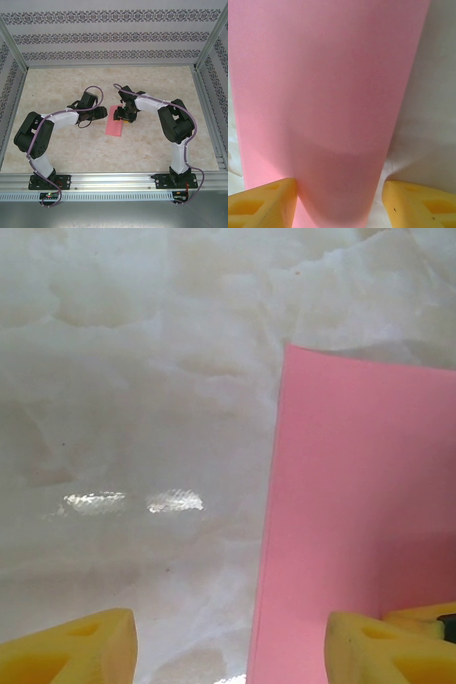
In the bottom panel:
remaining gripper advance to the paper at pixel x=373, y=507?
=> approximately 75 millimeters
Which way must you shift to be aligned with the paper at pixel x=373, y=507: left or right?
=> right
